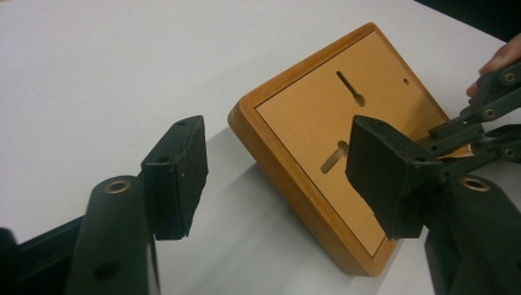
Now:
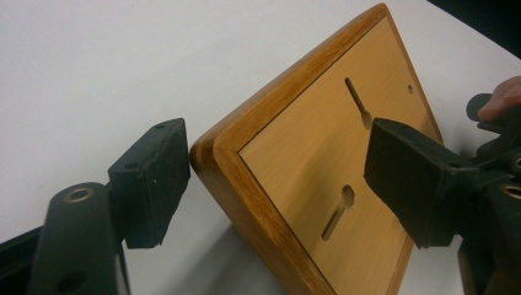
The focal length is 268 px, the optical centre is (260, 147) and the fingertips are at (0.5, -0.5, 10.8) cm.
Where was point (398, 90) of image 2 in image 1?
[393, 81]
